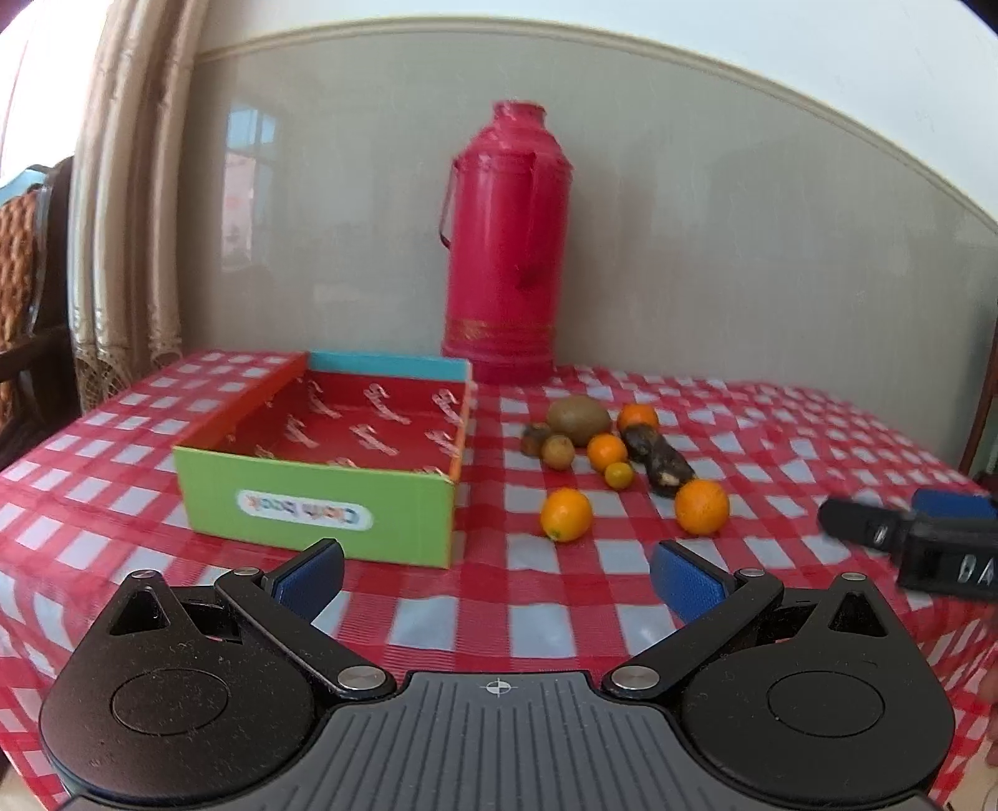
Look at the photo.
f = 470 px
**Would a stick that only spans the distance from the camera to the tall red flask be long enough to touch the small orange @ (566,513) from the camera?**
Yes

**Suppose a depth-based mist overlay is applied to the picture. Which of the small orange @ (566,513) or the tall red flask would be hidden more by the mist?**
The tall red flask

